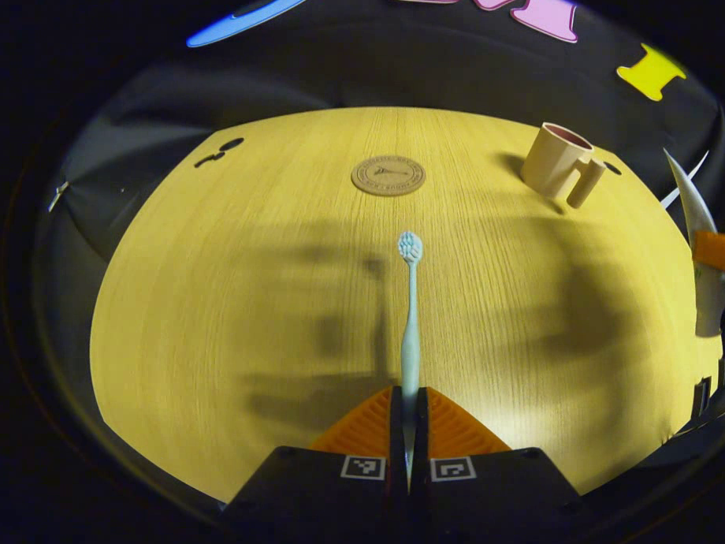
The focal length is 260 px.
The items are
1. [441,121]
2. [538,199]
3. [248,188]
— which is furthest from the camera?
[441,121]

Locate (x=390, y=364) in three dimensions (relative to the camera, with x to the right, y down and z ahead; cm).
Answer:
(1.8, 7.5, 16.9)

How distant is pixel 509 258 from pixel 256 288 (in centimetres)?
23.6

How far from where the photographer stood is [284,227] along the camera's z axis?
0.252m

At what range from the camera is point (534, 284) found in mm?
190

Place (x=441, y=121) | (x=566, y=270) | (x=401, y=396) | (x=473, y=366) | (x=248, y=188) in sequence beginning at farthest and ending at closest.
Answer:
(x=441, y=121) → (x=248, y=188) → (x=566, y=270) → (x=473, y=366) → (x=401, y=396)

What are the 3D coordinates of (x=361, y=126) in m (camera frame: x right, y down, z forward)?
(-0.016, -0.290, 0.379)

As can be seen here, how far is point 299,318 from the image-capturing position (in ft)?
0.639

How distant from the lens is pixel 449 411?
100mm

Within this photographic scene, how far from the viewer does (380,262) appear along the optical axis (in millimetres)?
218

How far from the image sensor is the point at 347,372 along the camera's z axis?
168 mm

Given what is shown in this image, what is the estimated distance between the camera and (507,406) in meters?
0.137

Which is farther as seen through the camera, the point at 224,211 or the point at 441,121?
the point at 441,121

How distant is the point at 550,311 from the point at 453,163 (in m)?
0.252

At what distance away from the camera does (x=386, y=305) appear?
19.5cm

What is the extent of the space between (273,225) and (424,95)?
437 millimetres

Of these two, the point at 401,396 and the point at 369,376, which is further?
the point at 369,376

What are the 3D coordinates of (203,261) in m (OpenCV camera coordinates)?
(-0.176, -0.015, 0.237)

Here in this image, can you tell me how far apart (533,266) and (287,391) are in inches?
9.76

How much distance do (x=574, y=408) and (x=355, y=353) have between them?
0.191 meters

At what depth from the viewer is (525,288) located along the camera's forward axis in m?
0.190

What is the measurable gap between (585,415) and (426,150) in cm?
41.4

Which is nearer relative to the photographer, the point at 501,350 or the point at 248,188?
the point at 501,350
